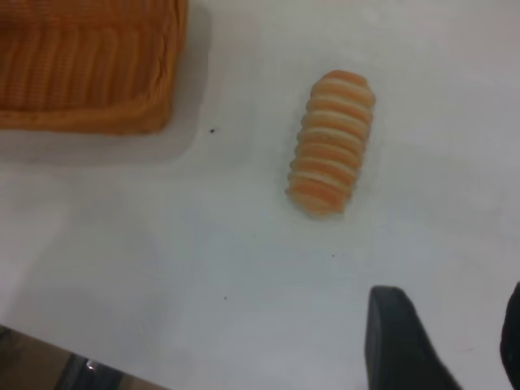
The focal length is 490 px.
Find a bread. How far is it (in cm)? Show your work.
Position in the image: (331, 142)
Endpoints: (313, 215), (349, 72)
Span in the image = √((349 - 313)² + (215 - 72)²) = 147 px
Real span ≈ 14.5 cm
Distance = focal length × real span / span in the image = 490 × 14.5 / 147 = 48.3 cm
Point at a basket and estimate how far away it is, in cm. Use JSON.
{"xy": [90, 66], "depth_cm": 53.2}
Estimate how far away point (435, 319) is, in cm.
41.4
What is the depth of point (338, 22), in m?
0.543
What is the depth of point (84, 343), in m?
0.444
